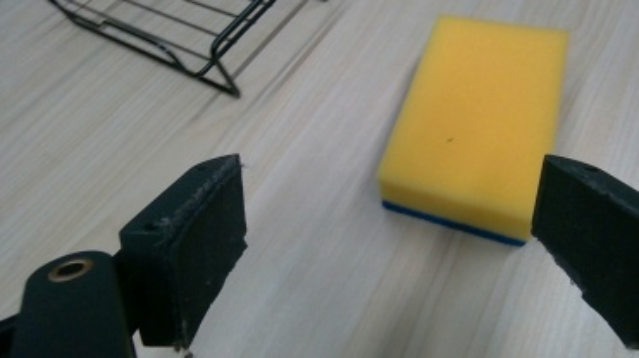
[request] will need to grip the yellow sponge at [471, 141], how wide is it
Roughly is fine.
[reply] roughly 0.07 meters
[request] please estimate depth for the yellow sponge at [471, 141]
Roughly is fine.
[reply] roughly 0.16 meters
